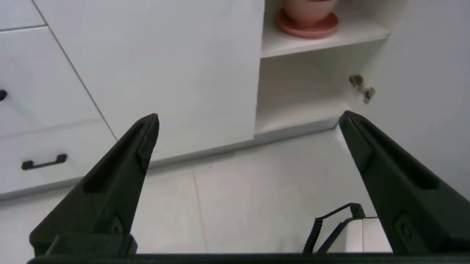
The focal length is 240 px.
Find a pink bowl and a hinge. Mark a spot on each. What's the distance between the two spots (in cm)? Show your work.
Pink bowl: pixel (309, 14), depth ~ 61.4 cm
Hinge: pixel (356, 79), depth ~ 79.5 cm
Offset in the image plane ~ 24.6 cm
Depth offset = 79.5 - 61.4 = 18.1 cm
Straight-line distance = sqrt(offset in the image plane**2 + depth offset**2) = sqrt(24.6**2 + 18.1**2) = 30.5 cm
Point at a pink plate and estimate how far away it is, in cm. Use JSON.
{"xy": [325, 26], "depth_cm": 63.4}
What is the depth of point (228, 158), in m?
0.869
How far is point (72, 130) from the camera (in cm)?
56.7
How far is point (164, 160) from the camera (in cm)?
82.3
